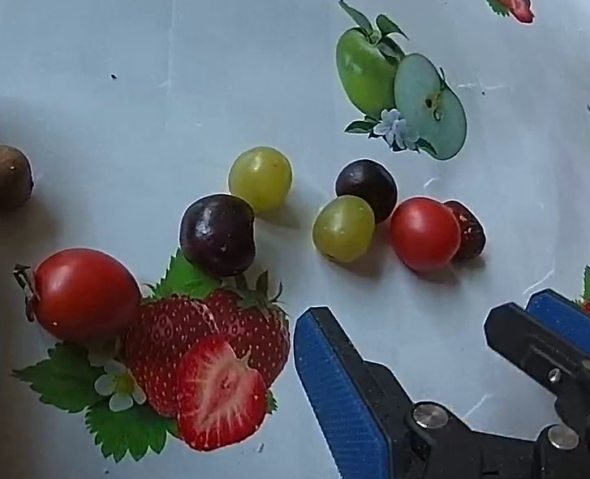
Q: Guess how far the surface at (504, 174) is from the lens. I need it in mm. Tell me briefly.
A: From the lens, the surface at (504, 174) is about 275 millimetres away.
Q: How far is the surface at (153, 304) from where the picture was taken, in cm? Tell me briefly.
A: In camera coordinates, the surface at (153, 304) has a depth of 16.5 centimetres.
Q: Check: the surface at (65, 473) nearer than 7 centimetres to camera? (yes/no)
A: no
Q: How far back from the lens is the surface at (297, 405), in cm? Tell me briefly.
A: Relative to the camera, the surface at (297, 405) sits at a depth of 17.7 centimetres.
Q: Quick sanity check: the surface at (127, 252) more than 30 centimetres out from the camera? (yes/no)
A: no
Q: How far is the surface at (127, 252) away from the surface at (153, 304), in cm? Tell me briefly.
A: The Euclidean distance from the surface at (127, 252) to the surface at (153, 304) measures 2.0 centimetres.
